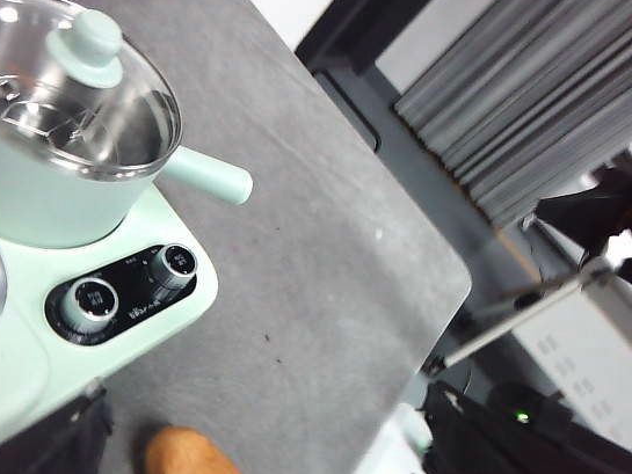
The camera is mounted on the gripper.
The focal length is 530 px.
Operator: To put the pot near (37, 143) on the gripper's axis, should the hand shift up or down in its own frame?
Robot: Up.
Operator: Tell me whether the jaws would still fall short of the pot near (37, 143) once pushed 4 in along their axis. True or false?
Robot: True.
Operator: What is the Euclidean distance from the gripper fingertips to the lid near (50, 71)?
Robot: 28.5 cm.
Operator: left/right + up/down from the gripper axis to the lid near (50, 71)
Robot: Left 13.5 cm; up 7.4 cm.
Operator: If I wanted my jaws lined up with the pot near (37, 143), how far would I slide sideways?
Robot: Left 13.2 cm.
